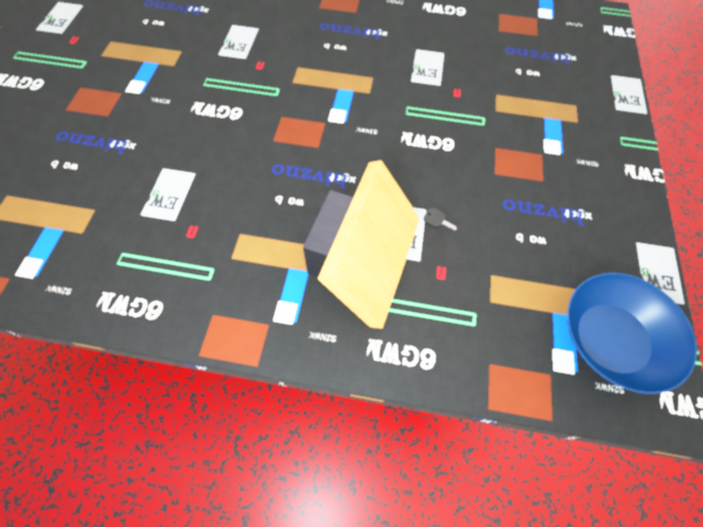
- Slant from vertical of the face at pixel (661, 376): 42 deg
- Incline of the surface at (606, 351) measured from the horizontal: 0 deg
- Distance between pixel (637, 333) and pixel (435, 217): 28.2 centimeters
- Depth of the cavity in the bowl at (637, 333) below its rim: 3.2 centimeters
